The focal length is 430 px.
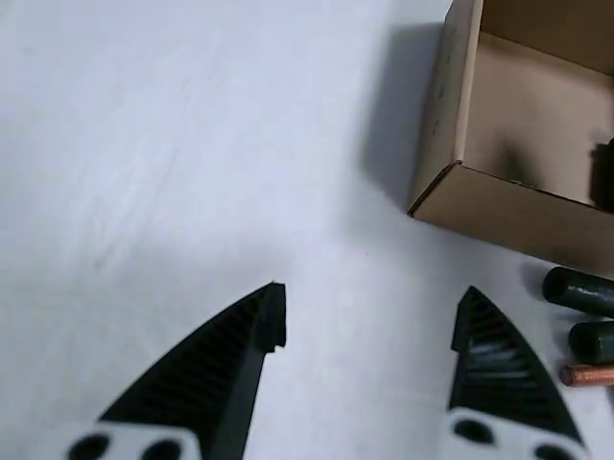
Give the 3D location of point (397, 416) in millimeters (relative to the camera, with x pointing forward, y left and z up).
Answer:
(182, -38, -78)

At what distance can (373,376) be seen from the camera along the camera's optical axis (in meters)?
0.188

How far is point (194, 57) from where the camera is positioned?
25.7 centimetres

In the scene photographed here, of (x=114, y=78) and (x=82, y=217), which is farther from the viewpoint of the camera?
(x=114, y=78)

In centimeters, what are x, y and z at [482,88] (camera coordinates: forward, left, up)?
(28.0, -11.2, 9.1)

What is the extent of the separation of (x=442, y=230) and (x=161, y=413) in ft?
0.590

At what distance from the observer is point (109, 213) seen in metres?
0.203

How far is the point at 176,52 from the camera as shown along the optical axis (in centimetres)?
25.7

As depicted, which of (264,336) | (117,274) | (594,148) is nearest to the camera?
(264,336)

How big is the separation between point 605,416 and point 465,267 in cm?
9.0

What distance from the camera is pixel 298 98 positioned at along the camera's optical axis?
10.06 inches

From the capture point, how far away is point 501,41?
11.82 inches

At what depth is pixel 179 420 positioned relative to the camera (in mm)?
81

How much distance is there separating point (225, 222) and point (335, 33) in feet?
0.522

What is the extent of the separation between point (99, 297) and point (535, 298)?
0.206 meters

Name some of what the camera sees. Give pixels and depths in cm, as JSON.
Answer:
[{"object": "loose bolt", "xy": [585, 377], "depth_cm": 19.2}]

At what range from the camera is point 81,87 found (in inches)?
9.19

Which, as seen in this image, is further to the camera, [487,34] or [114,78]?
[487,34]
